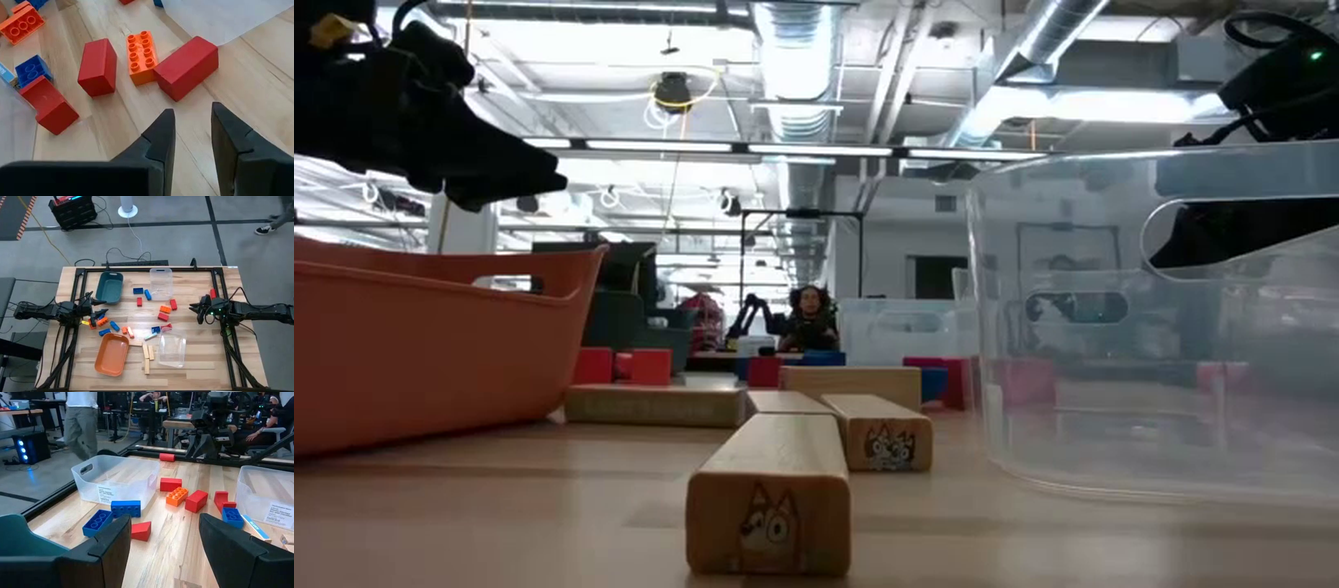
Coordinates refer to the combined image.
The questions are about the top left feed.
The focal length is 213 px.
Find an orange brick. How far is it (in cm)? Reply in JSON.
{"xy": [141, 57], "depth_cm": 23.3}
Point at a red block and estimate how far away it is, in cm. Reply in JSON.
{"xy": [185, 66], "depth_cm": 19.6}
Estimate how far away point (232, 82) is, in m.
0.207
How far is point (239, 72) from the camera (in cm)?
21.3
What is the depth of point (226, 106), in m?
0.193
